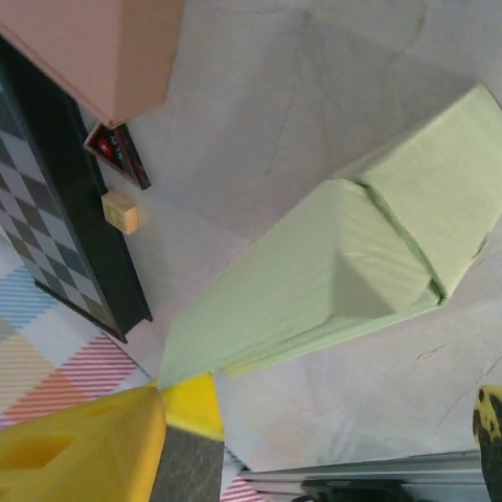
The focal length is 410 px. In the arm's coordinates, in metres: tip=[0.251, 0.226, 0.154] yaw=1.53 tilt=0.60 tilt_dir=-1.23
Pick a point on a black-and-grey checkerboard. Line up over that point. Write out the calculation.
Black-and-grey checkerboard: at (17, 192)
Going straight down, the gripper lands at: (482, 162)
Gap right in the picture ≈ -0.404 m
Gap up in the picture ≈ -0.111 m
Picture right, in the arm's axes = (cos(yaw), sin(yaw)) = (cos(1.53), sin(1.53)) = (0.041, 0.999)
Picture up, in the arm's axes = (-sin(yaw), cos(yaw)) = (-0.999, 0.041)
Move = gap right · picture right + gap up · picture up = -0.404 · (0.041, 0.999) + (-0.111) · (-0.999, 0.041) = (0.094, -0.408) m
Goal = tip + move = (0.251, 0.226) + (0.094, -0.408) = (0.345, -0.182) m
Distance to move = √(0.094² + (-0.408)²) = 0.419 m
Lined up to begin with (within 0.02 m)? 0.419 ≥ 0.02, so no
